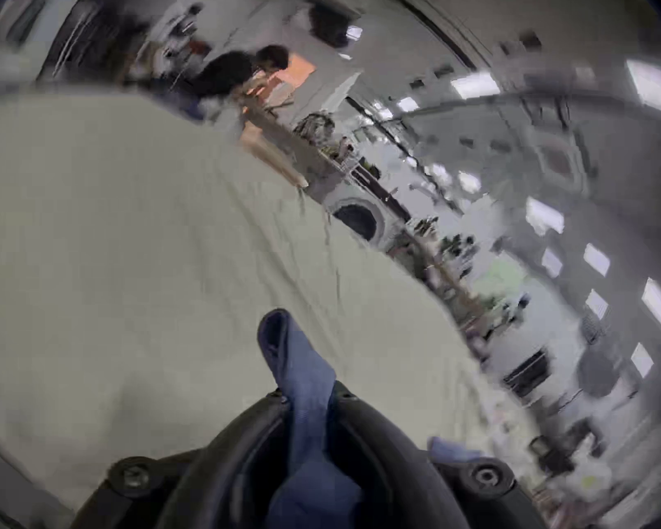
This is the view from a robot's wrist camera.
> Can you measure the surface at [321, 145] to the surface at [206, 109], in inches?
About 34.9 inches.
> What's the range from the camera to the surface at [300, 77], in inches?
About 193.9 inches.
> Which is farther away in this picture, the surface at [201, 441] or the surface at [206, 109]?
The surface at [206, 109].
